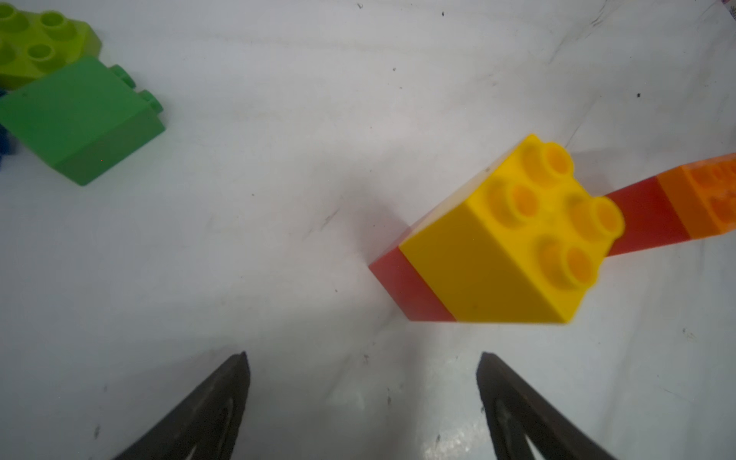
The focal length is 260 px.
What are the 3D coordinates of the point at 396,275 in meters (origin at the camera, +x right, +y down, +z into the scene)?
(0.012, 0.019, 0.100)

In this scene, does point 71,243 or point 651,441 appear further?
point 651,441

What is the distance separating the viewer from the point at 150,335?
94 mm

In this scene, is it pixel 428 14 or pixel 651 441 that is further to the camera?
pixel 428 14

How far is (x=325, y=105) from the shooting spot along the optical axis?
0.475ft

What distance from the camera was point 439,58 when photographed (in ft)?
0.59

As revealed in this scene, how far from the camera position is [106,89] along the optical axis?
0.335 ft

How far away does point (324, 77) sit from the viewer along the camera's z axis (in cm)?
15.0

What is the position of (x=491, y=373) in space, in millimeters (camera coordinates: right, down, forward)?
(43, 48, 88)

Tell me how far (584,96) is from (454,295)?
24.3 cm

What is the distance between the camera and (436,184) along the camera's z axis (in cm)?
14.8

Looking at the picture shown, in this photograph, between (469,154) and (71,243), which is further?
(469,154)

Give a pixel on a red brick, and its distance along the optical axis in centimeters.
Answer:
(419, 291), 9.3 centimeters

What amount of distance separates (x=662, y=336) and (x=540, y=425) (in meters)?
0.17

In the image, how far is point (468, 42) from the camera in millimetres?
196

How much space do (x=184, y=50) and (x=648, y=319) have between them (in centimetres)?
30.4

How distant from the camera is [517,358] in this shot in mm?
129

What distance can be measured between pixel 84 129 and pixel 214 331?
0.281ft
